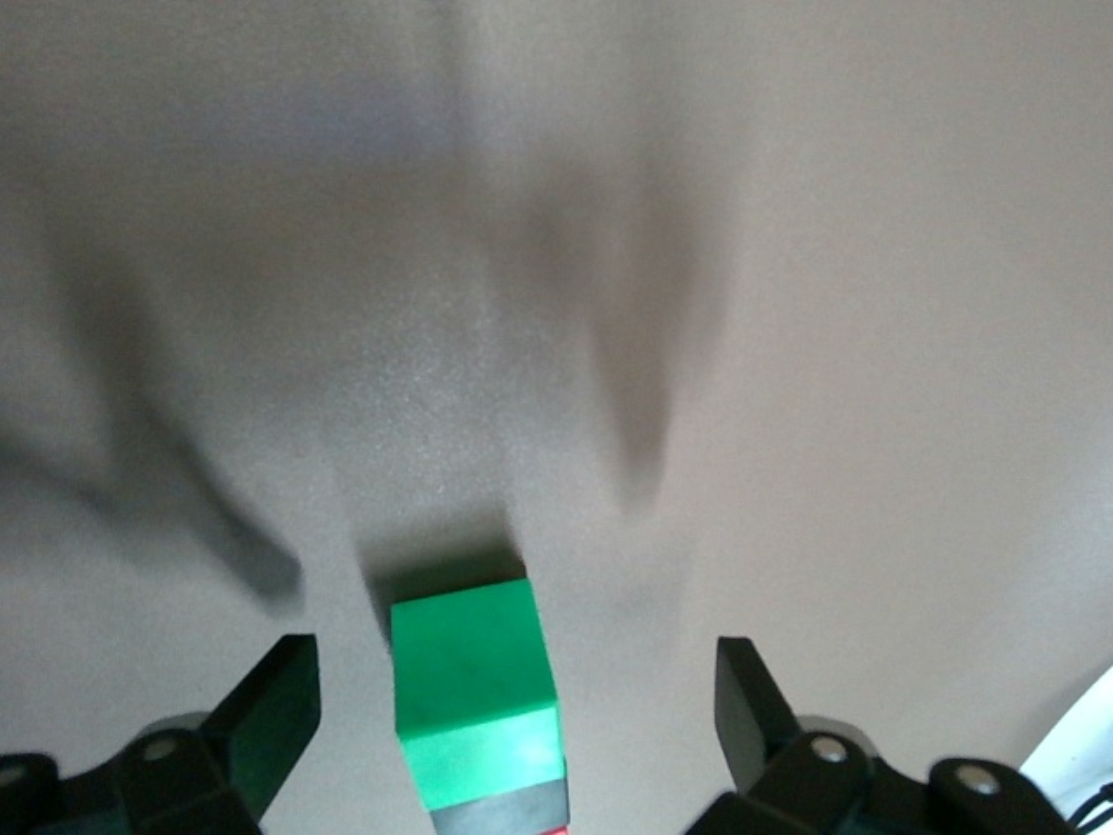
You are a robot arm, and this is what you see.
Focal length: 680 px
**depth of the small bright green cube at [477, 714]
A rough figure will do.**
The small bright green cube at [477, 714] sits about 14 cm away.

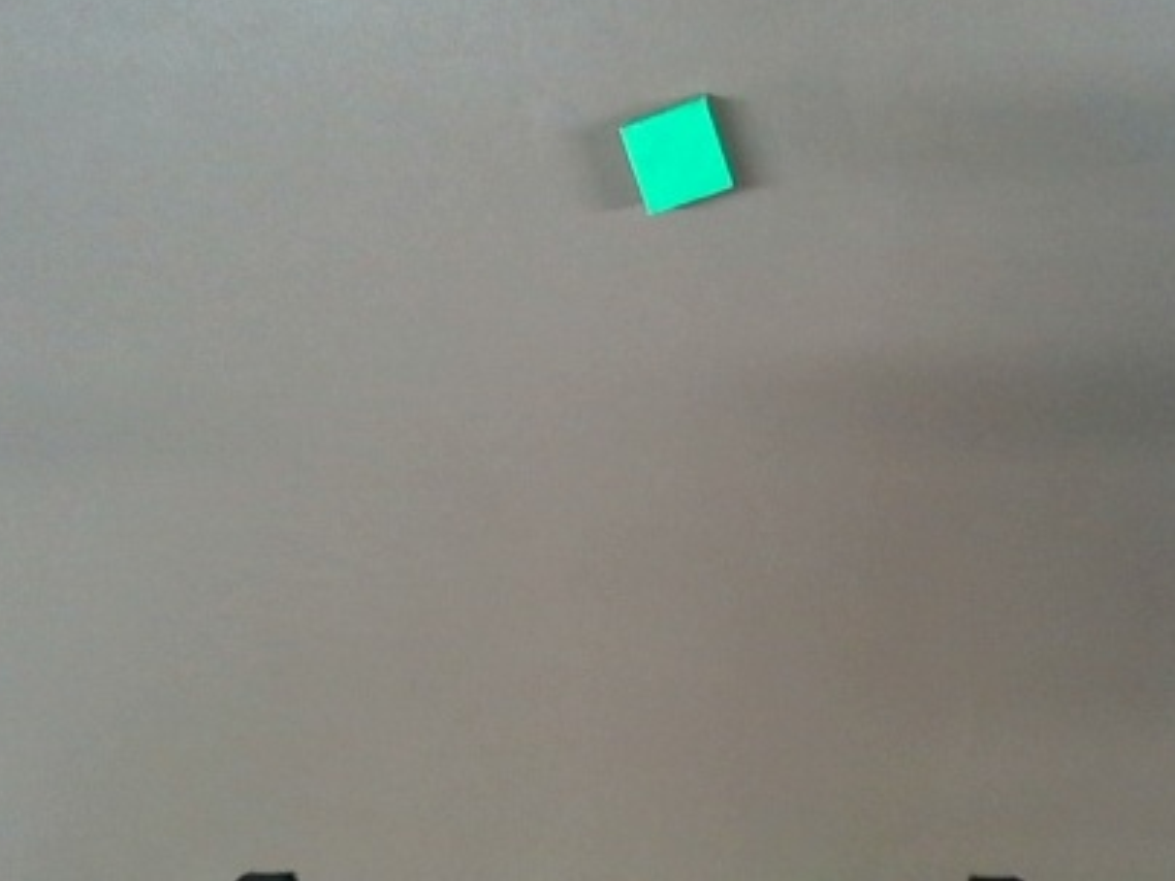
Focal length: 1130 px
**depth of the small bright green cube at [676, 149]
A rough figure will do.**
The small bright green cube at [676, 149] sits about 43 cm away.

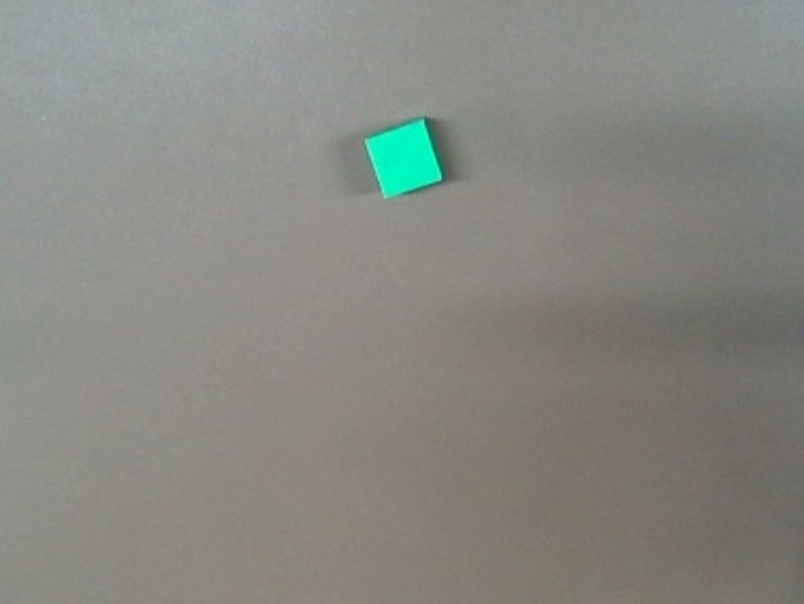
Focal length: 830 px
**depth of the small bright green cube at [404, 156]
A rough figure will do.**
The small bright green cube at [404, 156] sits about 46 cm away.

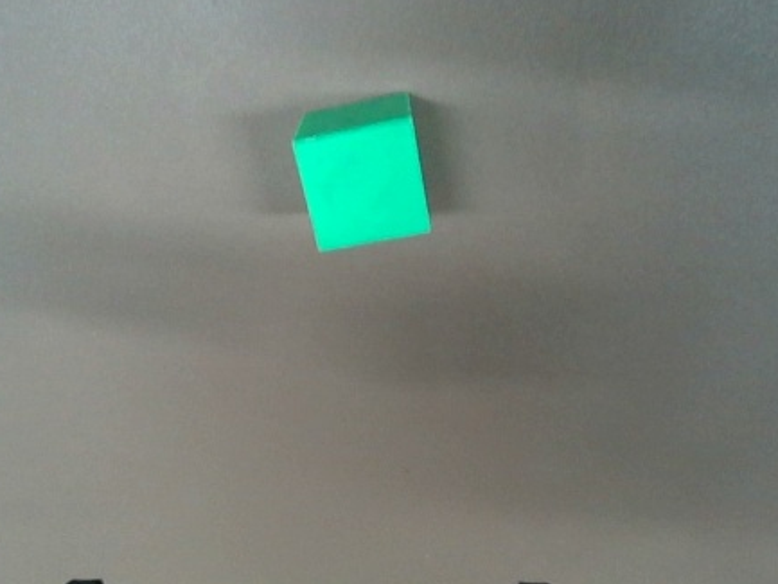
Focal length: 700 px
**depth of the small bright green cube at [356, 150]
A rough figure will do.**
The small bright green cube at [356, 150] sits about 20 cm away.

